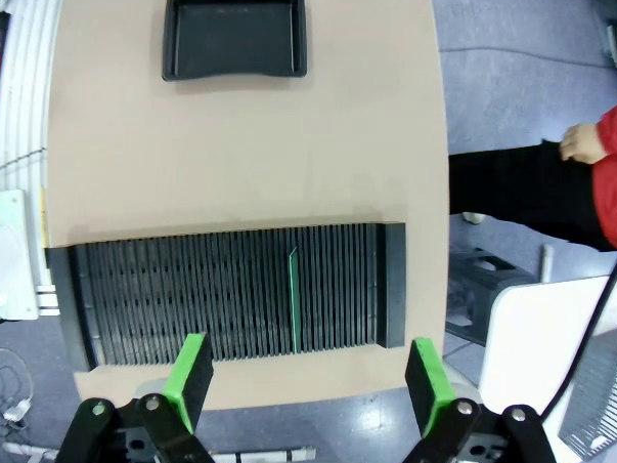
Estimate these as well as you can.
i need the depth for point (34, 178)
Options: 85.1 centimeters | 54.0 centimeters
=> 54.0 centimeters
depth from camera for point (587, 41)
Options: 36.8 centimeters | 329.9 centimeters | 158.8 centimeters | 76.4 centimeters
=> 158.8 centimeters
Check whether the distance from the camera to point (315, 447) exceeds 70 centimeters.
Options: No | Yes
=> Yes
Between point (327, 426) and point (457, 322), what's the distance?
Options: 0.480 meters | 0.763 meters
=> 0.763 meters
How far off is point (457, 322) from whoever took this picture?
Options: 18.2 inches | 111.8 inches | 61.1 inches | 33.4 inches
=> 61.1 inches
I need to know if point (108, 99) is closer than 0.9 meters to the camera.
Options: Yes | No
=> Yes
